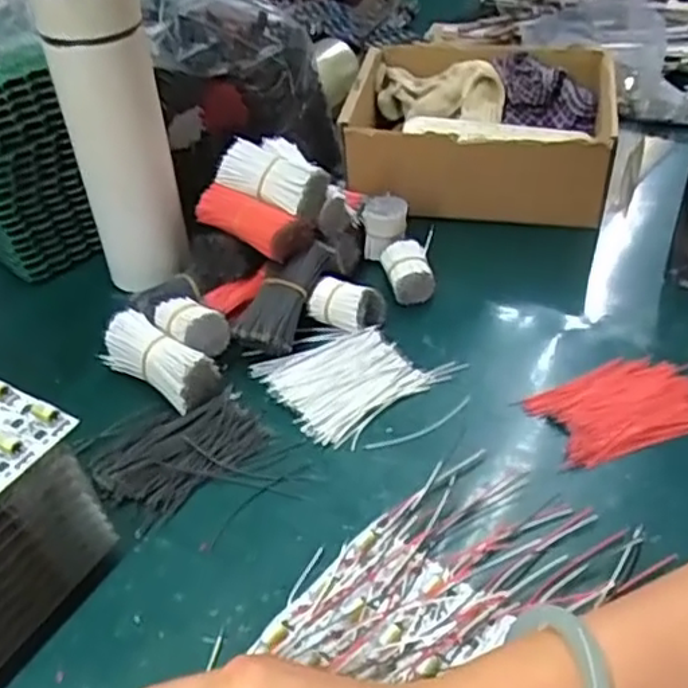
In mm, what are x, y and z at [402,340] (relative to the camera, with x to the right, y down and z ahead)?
(41, -2, 531)

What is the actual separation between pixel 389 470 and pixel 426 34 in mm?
735

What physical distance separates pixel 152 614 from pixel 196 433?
116mm

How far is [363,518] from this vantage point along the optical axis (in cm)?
43.0

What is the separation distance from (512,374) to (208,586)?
24.1 cm

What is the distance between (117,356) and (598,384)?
0.319 m

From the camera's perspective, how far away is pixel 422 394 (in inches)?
19.60

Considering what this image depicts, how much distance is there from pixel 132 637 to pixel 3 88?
1.269 ft

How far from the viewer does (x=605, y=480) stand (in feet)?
1.423

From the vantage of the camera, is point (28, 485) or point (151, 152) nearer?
point (28, 485)

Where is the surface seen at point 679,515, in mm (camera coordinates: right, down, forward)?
(184, 94, 413)

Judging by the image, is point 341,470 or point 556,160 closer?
point 341,470

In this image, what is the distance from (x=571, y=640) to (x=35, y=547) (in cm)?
25.2

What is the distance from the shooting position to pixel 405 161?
2.030 ft

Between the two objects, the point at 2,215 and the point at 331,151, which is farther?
the point at 331,151

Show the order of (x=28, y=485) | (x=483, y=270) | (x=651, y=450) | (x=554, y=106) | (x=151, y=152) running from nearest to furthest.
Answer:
(x=28, y=485) < (x=651, y=450) < (x=151, y=152) < (x=483, y=270) < (x=554, y=106)

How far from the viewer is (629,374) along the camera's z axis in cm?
48.9

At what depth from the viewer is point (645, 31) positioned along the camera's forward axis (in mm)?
828

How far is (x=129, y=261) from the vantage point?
0.578 meters

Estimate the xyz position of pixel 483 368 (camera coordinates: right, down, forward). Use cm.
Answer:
(9.5, 1.7, 51.6)

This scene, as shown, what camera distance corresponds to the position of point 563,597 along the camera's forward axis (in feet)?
1.249

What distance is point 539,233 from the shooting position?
2.099 ft

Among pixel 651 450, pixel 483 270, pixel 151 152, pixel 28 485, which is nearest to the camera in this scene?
pixel 28 485
